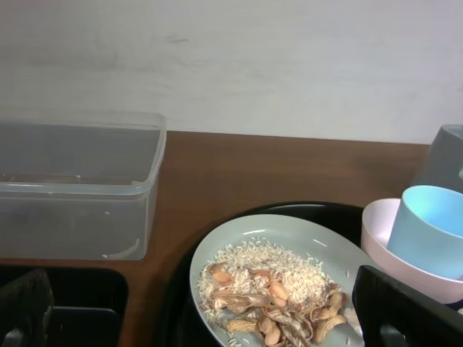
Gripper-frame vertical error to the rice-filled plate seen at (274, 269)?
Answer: Down: 0.132 m.
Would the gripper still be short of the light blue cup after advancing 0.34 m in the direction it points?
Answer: No.
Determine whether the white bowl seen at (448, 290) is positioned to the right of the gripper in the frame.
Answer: Yes.
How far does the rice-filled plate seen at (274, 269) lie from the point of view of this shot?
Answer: About 0.286 m.
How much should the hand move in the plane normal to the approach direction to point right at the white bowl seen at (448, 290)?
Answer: Right: 0.214 m / down: 0.140 m.
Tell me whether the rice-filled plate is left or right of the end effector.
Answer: Right.
